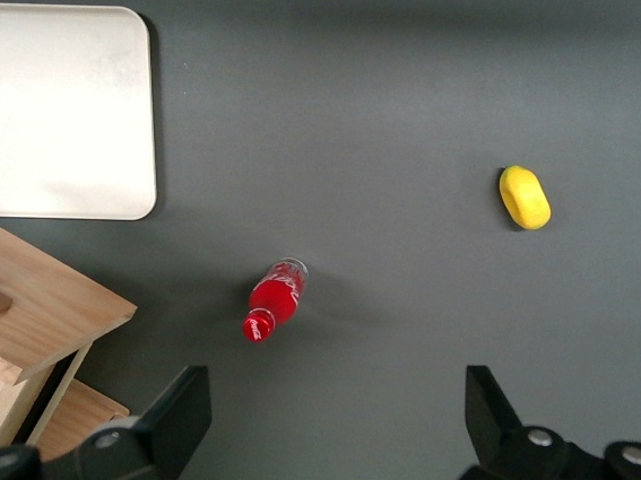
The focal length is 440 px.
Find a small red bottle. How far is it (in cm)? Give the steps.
Position in the image: (276, 295)
Opposite edges: (257, 286), (292, 314)
Apparent size = √((292 − 257)² + (314 − 286)²) = 45 px
Physical size ≈ 5.0 cm
Depth = focal length × physical size / apparent size = 440 × 5.0 / 45 = 48.9 cm
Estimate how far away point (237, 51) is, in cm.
55.7
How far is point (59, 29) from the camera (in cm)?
55.1
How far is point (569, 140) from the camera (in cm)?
57.6
